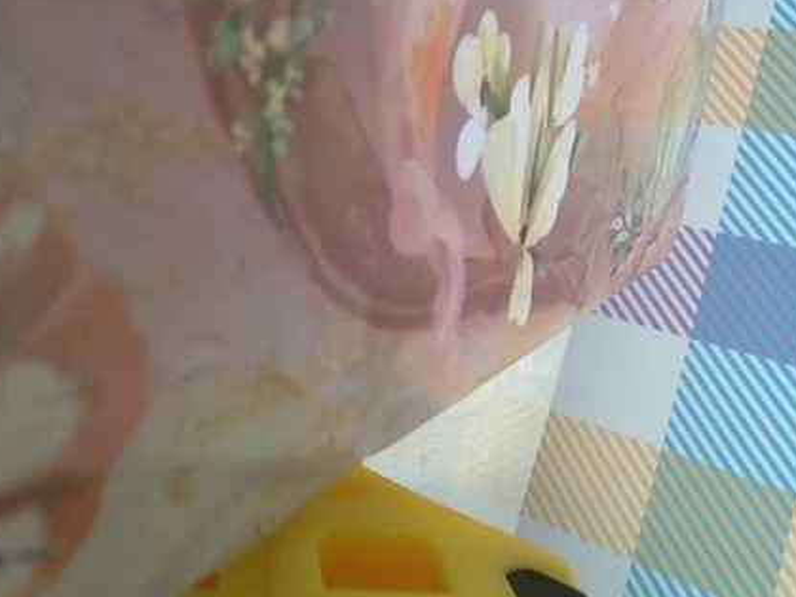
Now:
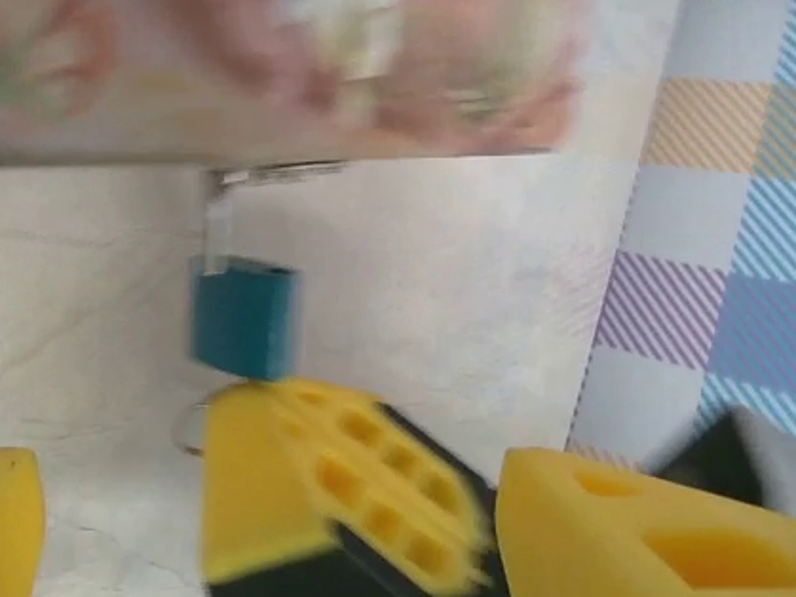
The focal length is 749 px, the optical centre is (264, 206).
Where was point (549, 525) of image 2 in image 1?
on the gripper
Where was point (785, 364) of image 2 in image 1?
[774, 329]
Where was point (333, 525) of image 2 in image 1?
out of view
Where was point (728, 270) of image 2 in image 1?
[716, 230]
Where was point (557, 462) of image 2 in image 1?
on the gripper
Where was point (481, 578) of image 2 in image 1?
out of view
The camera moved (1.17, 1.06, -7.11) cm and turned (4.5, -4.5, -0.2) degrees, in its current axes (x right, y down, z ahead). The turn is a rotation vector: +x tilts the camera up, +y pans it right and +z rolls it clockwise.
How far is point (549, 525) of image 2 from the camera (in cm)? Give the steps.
In image 1: it moves with the camera, so can't triangulate
Depth ≈ 7.9 cm
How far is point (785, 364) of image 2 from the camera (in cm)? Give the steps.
In image 1: (774, 329)
Lens distortion: small
Corrected for the turn = (774, 329) rotated by (-4.5, 4.5, 0.2) degrees = (874, 402)
Parallax in x = 874 - 785 = 89 px
Pixels from centre = 874 - 264 = 610 px
Depth = (focal length × move right - pixels from centre × move ahead) / parallax = (749 × 1.17 - 610 × (-7.11)) / 89 = (876.33 - (-4337.1)) / 89 = 5213.43 / 89 = 58.6 cm
